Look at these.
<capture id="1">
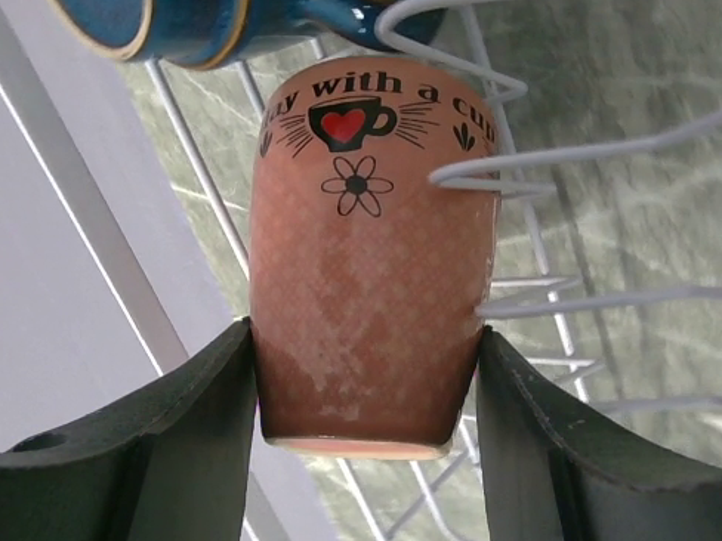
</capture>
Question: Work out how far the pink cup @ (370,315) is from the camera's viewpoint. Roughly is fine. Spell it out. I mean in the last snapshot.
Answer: twelve centimetres

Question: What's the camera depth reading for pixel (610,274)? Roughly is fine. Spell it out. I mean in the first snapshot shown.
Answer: twenty centimetres

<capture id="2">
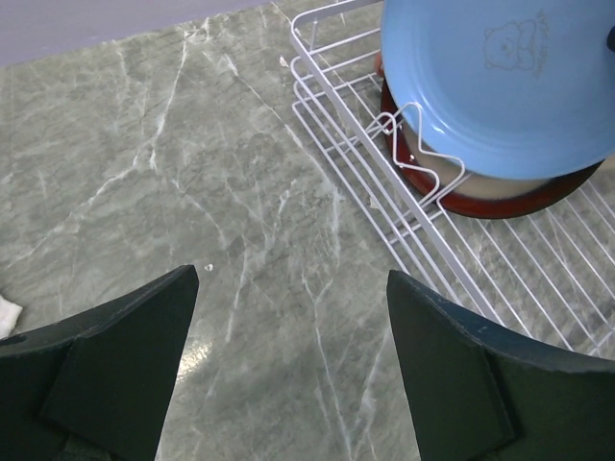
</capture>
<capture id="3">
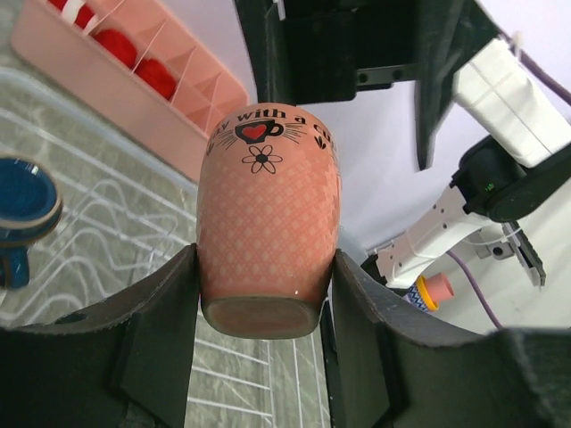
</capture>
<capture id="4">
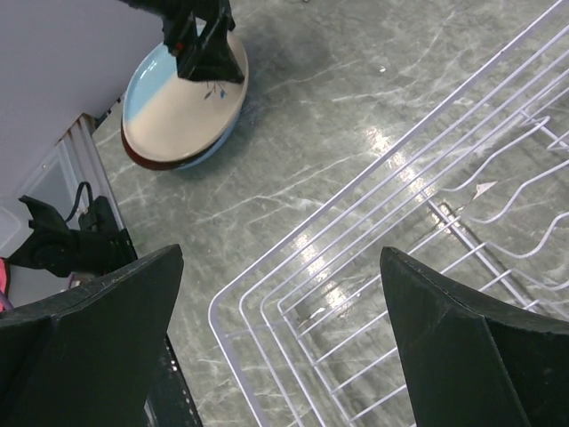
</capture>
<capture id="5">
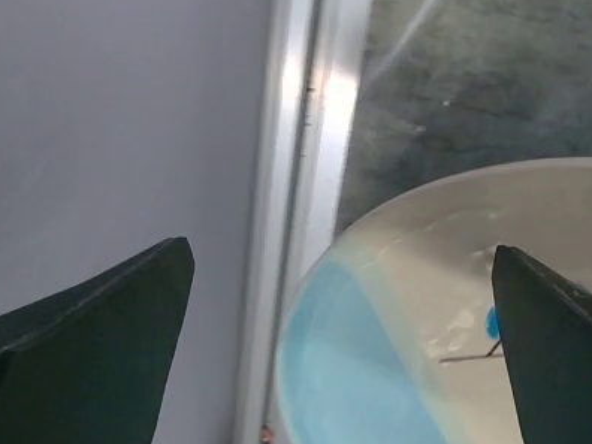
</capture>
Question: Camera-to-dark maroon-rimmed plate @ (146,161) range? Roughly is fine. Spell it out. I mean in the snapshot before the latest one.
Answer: forty-eight centimetres

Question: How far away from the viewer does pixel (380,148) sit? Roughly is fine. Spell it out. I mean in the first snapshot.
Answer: thirteen centimetres

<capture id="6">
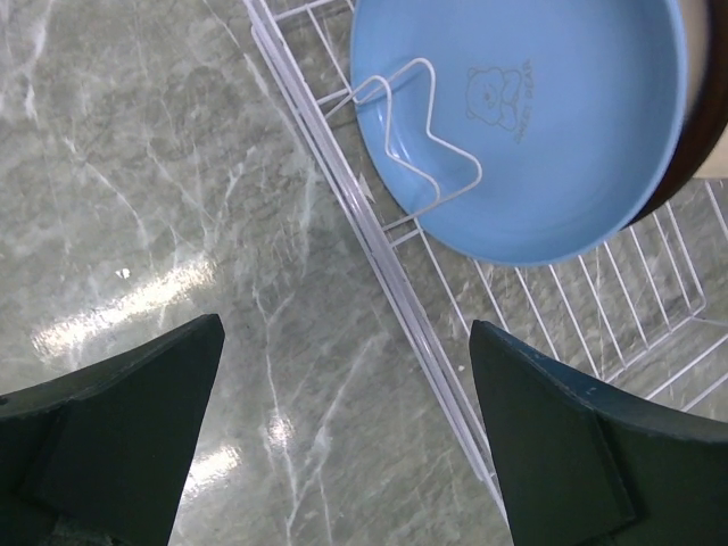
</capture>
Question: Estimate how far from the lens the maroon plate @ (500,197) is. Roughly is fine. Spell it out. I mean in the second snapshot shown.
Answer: thirty-four centimetres

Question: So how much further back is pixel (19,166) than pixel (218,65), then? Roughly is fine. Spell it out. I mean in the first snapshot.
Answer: sixteen centimetres

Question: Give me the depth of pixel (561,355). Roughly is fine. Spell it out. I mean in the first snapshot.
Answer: twenty-three centimetres

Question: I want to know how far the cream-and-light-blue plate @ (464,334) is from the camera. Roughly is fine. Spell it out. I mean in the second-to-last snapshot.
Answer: eighteen centimetres

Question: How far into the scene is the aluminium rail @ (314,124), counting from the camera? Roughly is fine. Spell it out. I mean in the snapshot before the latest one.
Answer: twenty-two centimetres

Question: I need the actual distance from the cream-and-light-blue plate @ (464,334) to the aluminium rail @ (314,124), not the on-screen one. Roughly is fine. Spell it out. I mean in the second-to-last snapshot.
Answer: nine centimetres

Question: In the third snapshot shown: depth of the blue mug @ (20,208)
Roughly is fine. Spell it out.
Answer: twenty-two centimetres

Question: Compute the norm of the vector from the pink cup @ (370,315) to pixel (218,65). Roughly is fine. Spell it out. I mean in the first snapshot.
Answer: seven centimetres

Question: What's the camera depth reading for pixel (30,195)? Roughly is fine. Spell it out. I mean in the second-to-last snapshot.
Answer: sixteen centimetres

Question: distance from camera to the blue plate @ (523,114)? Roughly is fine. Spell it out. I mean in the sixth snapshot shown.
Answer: twenty-five centimetres

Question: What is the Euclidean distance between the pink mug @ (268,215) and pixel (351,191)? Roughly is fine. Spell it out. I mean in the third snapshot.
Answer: seventy-seven centimetres

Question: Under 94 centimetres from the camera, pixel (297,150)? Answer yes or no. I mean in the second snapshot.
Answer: yes

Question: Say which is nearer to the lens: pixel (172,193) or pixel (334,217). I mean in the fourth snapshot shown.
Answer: pixel (334,217)

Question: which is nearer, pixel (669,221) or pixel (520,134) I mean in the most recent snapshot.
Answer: pixel (520,134)

